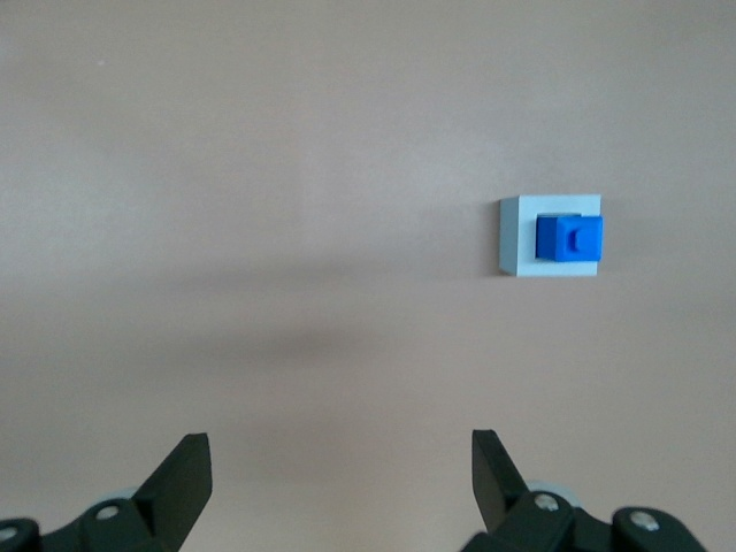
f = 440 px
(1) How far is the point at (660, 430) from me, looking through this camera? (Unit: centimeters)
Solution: 59.7
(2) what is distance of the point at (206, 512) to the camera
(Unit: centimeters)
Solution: 62.8
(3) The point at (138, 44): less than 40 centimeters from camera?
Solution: No.
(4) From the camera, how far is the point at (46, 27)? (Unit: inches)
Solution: 21.9
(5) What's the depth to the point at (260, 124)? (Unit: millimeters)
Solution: 565
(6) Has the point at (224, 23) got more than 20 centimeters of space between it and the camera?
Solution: Yes.
